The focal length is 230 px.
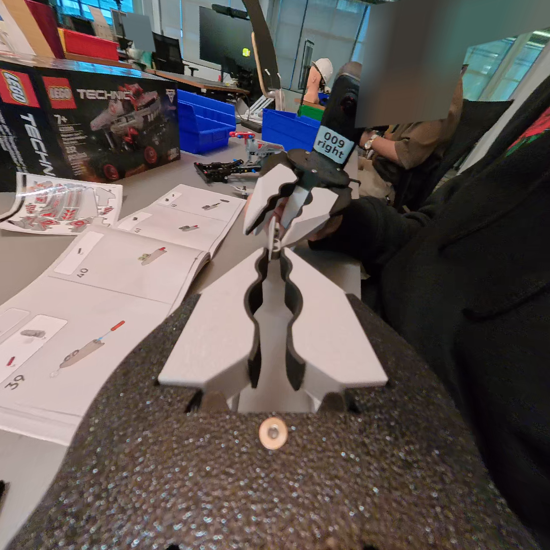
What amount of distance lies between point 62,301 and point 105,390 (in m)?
0.192

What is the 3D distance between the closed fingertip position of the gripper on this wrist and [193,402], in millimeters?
106

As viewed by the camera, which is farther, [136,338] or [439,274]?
[439,274]

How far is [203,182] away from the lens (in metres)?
0.459

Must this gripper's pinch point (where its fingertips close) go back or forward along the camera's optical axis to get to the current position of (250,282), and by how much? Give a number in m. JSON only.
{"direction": "back", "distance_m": 0.049}

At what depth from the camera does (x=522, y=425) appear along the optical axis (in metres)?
0.144

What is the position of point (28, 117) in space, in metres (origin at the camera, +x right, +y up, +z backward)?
(-0.286, 0.182, -0.267)

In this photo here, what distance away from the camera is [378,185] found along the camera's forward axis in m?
1.242

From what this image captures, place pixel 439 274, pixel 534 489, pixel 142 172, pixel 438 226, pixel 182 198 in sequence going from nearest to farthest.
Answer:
pixel 534 489 → pixel 439 274 → pixel 438 226 → pixel 182 198 → pixel 142 172

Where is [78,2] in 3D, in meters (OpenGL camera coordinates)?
(-3.906, 5.424, -4.596)

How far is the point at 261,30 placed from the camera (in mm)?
1090

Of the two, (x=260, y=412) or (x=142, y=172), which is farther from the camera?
(x=142, y=172)

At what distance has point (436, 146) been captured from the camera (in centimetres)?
107.7

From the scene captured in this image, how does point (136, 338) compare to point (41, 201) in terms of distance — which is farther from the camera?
point (41, 201)

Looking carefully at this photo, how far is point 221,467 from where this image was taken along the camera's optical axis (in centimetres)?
4.5

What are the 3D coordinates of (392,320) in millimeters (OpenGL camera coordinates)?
(131, -51, -256)

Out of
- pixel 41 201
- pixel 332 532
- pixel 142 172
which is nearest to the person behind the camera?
pixel 332 532

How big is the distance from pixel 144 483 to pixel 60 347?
0.184 m

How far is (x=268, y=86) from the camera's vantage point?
1.121 m

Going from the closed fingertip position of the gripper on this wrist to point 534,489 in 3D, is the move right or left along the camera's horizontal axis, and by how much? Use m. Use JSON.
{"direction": "right", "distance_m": 0.155}

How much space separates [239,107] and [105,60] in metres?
2.503

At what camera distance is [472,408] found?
0.172m

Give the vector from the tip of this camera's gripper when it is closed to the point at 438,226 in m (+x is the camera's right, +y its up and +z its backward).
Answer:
(0.178, 0.038, -0.099)

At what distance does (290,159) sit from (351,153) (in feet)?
0.225

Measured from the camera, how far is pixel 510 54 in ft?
11.293

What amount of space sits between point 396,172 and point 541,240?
4.008ft
